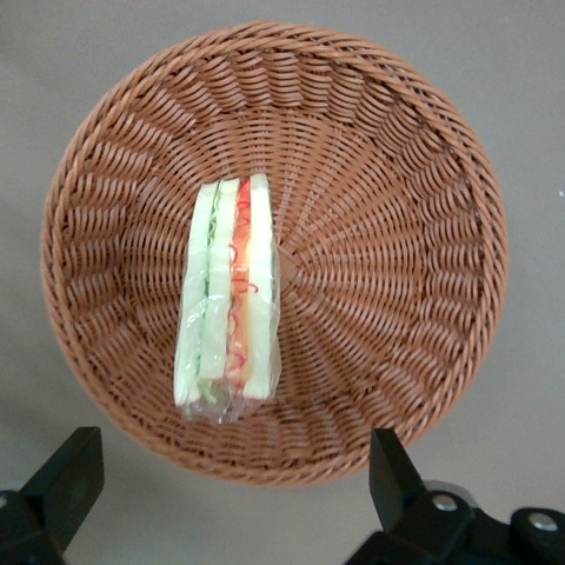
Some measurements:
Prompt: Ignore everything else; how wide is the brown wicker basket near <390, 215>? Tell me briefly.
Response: Maybe 288 millimeters.

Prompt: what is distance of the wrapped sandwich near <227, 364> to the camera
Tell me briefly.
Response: About 228 millimeters.

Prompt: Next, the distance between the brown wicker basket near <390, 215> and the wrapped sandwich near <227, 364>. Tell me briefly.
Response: Roughly 162 millimeters.

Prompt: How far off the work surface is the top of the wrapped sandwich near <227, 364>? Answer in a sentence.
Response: Its top is 126 millimeters up.

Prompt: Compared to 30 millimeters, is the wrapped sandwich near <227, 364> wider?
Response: yep

